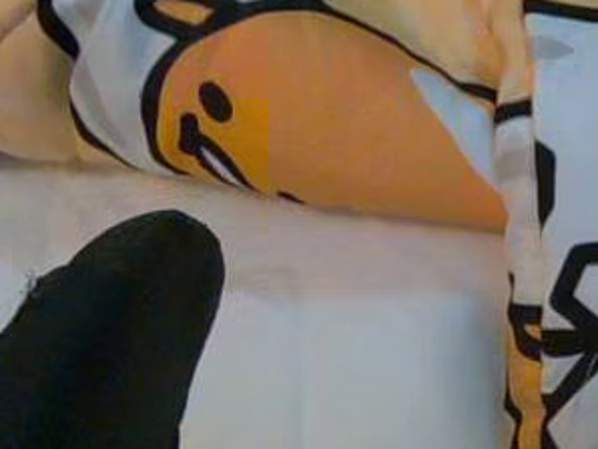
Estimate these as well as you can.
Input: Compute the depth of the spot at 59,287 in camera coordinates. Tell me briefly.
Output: Measured from the camera, the spot at 59,287 is 8.0 centimeters away.
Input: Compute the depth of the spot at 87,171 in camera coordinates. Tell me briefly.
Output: Measured from the camera, the spot at 87,171 is 31.5 centimeters away.
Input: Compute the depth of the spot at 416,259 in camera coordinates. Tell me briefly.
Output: Measured from the camera, the spot at 416,259 is 26.1 centimeters away.
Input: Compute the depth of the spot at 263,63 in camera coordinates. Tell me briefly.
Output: Measured from the camera, the spot at 263,63 is 24.2 centimeters away.
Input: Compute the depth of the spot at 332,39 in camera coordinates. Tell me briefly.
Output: Measured from the camera, the spot at 332,39 is 24.1 centimeters away.
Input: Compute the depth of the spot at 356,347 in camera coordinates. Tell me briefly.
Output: Measured from the camera, the spot at 356,347 is 26.1 centimeters away.
